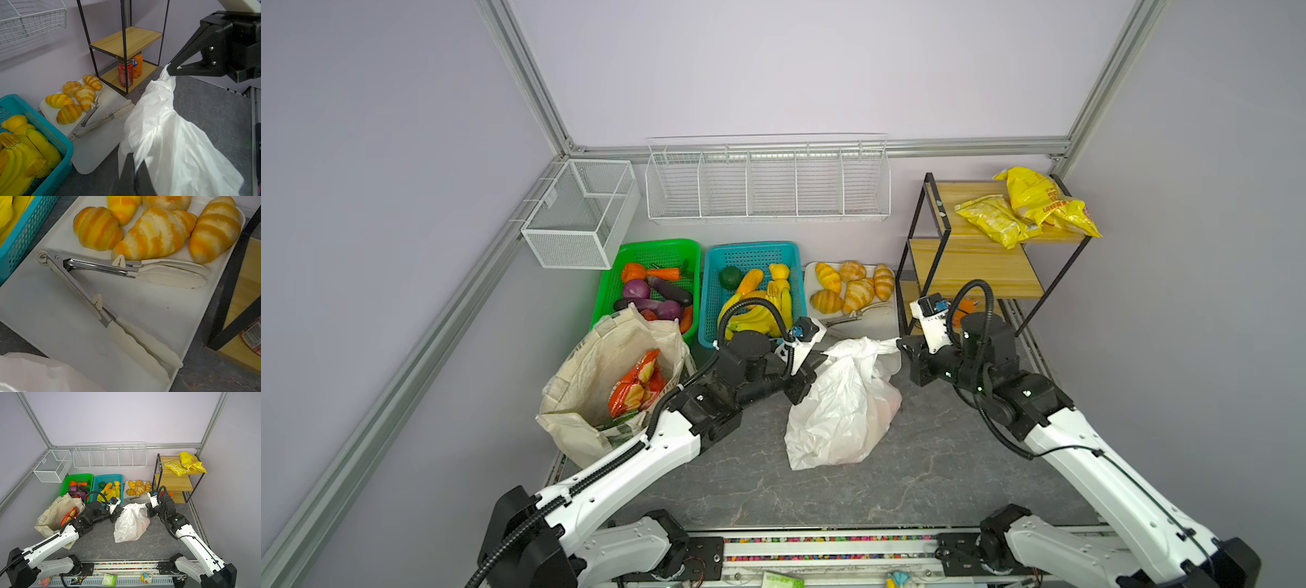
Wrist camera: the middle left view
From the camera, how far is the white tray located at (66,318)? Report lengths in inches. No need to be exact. 15 in
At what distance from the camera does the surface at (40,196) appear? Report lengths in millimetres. 359 mm
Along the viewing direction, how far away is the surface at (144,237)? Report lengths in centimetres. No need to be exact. 43 cm
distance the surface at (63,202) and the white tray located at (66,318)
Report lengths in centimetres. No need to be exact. 25 cm
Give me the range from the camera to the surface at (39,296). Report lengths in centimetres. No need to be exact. 39 cm
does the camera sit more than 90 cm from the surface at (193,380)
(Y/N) N
